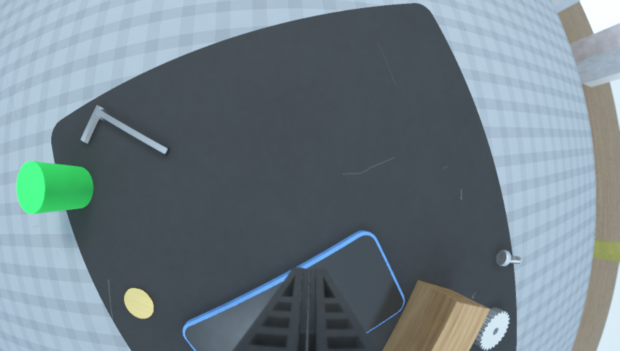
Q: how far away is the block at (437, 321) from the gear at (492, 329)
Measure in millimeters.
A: My estimate is 116mm.
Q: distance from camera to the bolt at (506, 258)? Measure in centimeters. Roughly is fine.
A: Around 19cm.
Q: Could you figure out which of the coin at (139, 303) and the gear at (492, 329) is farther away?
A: Probably the gear.
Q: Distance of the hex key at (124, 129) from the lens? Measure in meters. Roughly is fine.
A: It's 0.15m away.
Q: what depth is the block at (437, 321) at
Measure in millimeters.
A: Close to 145mm.
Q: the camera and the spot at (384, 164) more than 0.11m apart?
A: Yes
